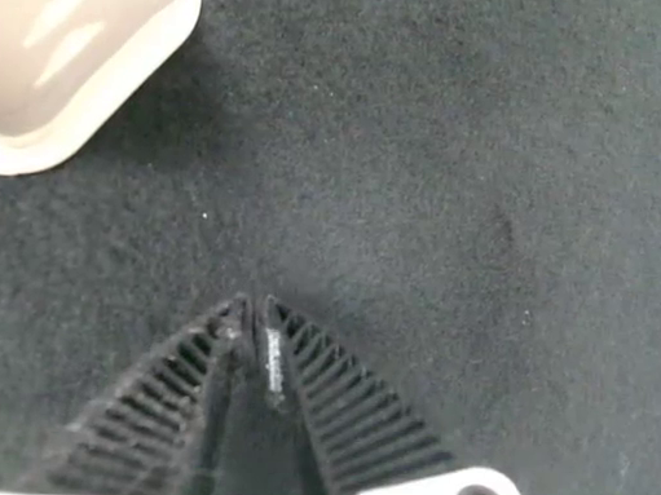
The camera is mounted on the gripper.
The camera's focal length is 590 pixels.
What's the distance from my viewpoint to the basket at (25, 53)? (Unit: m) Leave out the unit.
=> 0.082
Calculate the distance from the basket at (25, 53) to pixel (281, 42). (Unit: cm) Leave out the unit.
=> 8.1
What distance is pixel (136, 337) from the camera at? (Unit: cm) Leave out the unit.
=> 13.2
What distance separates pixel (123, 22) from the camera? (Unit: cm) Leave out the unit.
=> 11.1
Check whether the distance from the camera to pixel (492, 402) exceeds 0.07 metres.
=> yep
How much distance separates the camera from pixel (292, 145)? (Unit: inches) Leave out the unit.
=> 5.9
